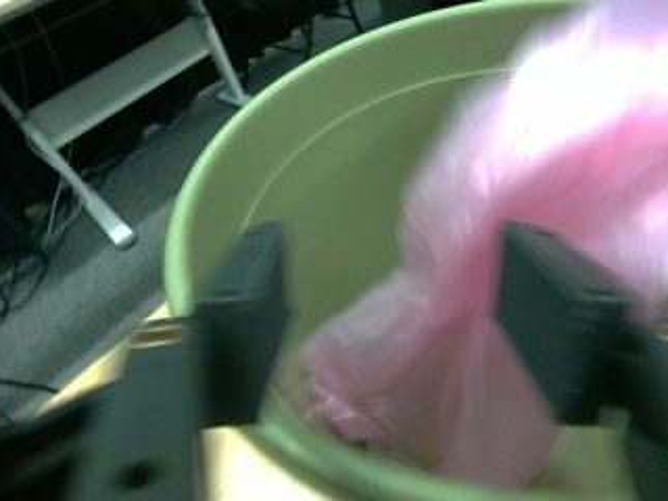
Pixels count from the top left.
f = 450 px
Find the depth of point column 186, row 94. About 2119 millimetres.
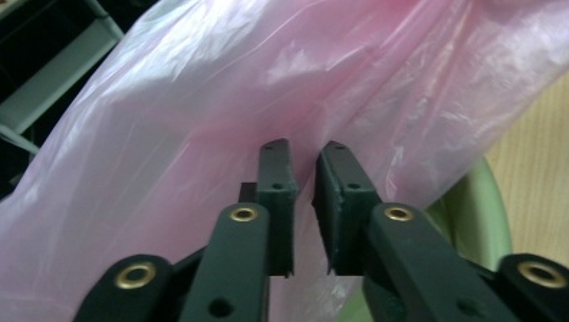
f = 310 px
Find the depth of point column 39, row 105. About 1529 millimetres.
